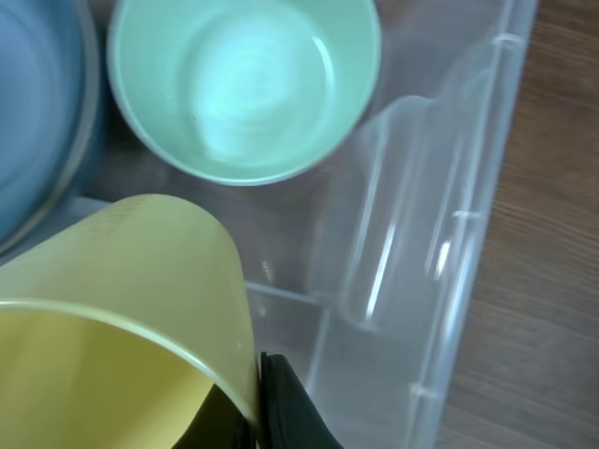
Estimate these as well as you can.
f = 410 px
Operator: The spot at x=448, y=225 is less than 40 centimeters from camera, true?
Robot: yep
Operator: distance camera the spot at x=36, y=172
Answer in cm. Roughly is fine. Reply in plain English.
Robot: Maybe 20 centimeters.
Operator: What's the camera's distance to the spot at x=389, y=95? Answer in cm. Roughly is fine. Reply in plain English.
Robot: That's 25 centimeters.
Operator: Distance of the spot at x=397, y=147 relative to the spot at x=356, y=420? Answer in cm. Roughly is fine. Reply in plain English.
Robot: Looks like 17 centimeters.
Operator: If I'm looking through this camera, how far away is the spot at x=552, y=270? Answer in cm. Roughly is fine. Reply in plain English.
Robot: I'd say 25 centimeters.
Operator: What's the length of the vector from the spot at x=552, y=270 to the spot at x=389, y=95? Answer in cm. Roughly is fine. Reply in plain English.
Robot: 14 centimeters or so.
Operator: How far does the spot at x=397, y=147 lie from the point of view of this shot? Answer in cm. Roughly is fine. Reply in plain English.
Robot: Approximately 25 centimeters.
